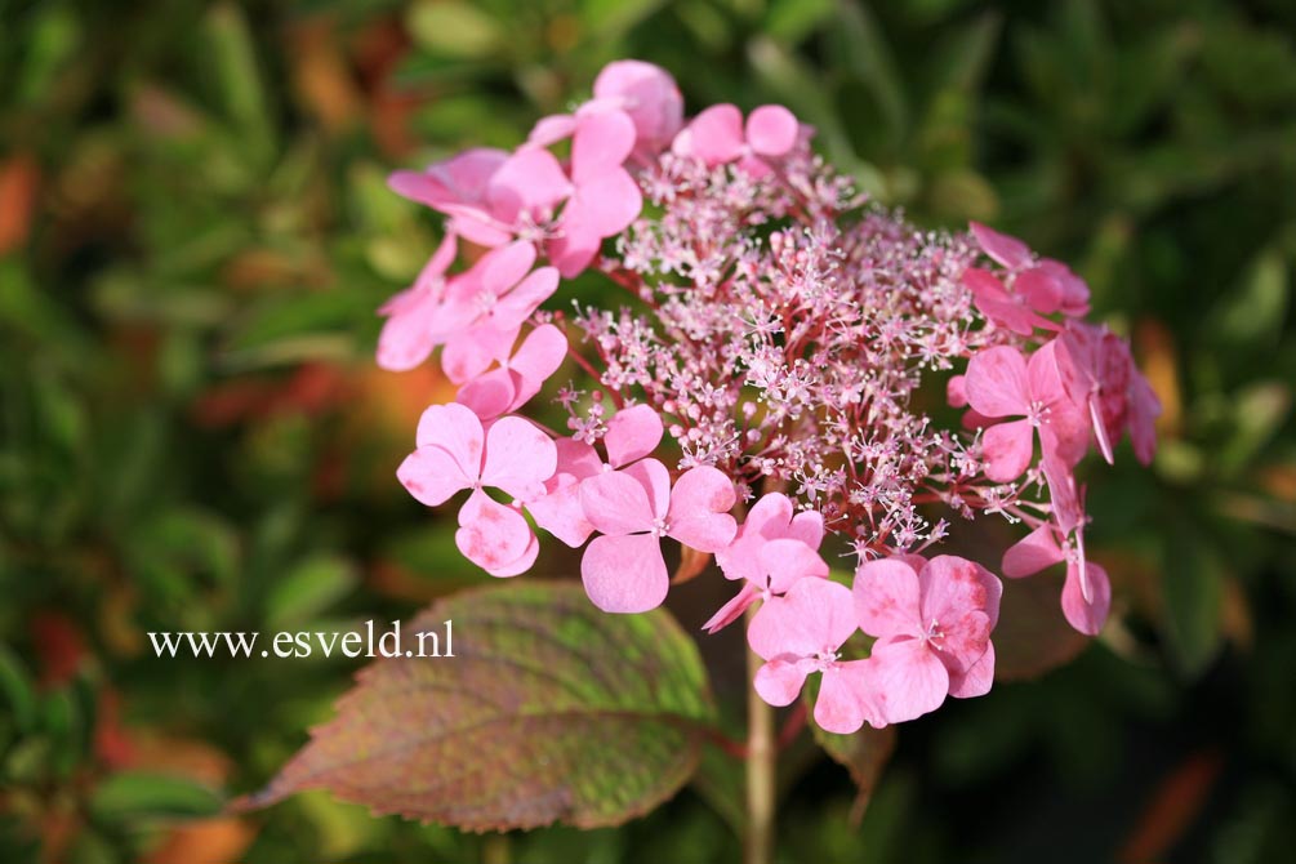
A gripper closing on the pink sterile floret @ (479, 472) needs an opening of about 3 cm.
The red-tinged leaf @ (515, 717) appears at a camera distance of 28 cm.
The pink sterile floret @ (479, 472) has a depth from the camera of 24 cm.
